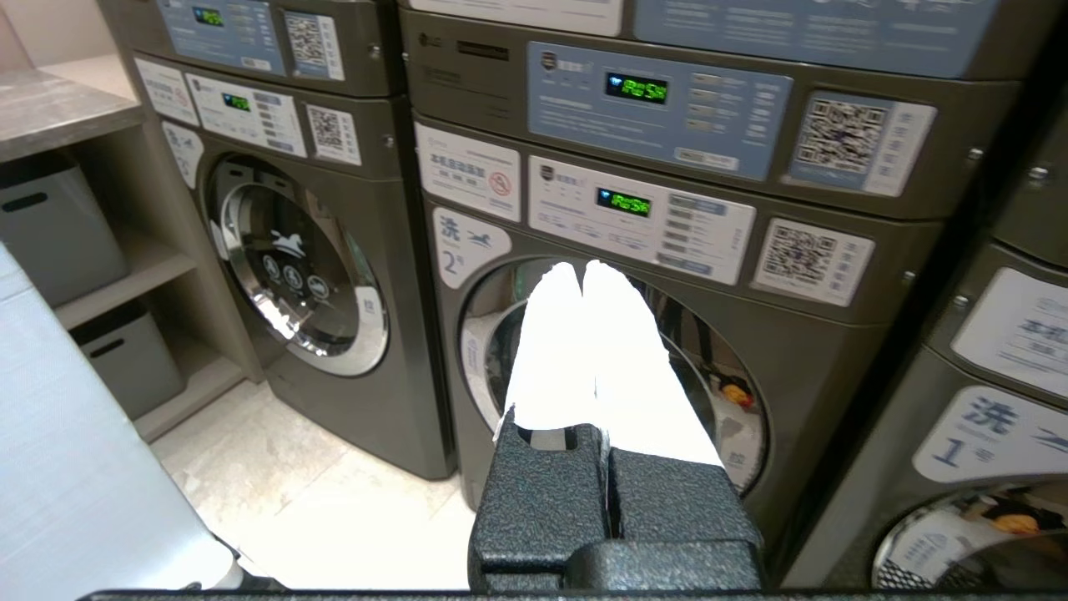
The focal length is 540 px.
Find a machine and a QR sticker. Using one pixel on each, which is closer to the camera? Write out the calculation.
Machine: at (287, 153), depth ≈ 95.6 cm
QR sticker: at (843, 123), depth ≈ 50.4 cm
Depths: 50.4 < 95.6
Closer: QR sticker
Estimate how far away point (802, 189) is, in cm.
55.2
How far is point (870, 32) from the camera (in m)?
0.454
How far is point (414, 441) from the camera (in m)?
1.338
